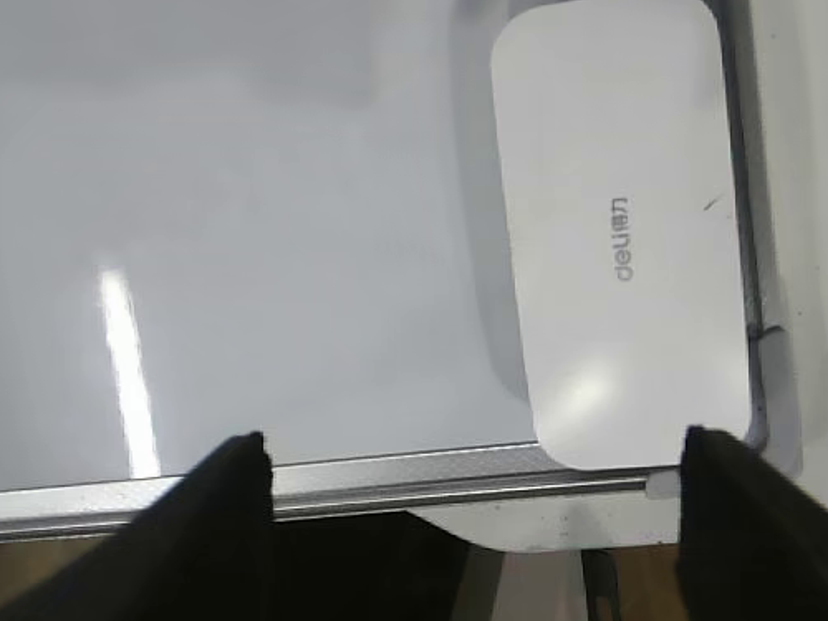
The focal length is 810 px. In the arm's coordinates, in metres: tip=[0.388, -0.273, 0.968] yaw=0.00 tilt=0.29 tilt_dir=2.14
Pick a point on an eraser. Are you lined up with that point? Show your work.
Eraser: pixel (625, 221)
Where the gripper would land: (525, 333)
Error right in the image ≈ 0.027 m
Error up in the image ≈ 0.032 m
Image right, in the arm's axes = (cos(yaw), sin(yaw)) = (cos(0.00), sin(0.00)) = (1.000, 0.000)
Image up, in the arm's axes = (-sin(yaw), cos(yaw)) = (0.000, 1.000)
Move = error right * image right + error up * image up = 0.027 * (1.000, 0.000) + 0.032 * (0.000, 1.000) = (0.027, 0.032) m
New position = tip + move = (0.388, -0.273) + (0.027, 0.032) = (0.415, -0.241) m
Distance to move = sqrt(0.027^2 + 0.032^2) = 0.042 m
Lined up (within 0.02 m)? 0.042 >= 0.02, so no
